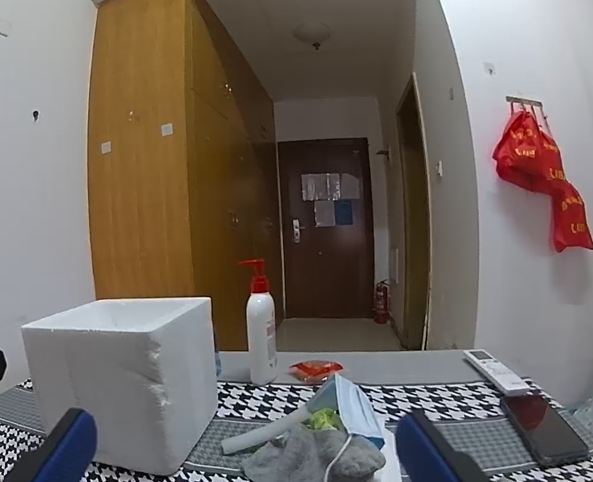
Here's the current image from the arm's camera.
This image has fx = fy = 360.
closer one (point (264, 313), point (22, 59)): point (264, 313)
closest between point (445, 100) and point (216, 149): point (445, 100)
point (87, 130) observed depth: 1.68 meters
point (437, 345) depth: 1.93 meters
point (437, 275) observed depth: 2.03 meters
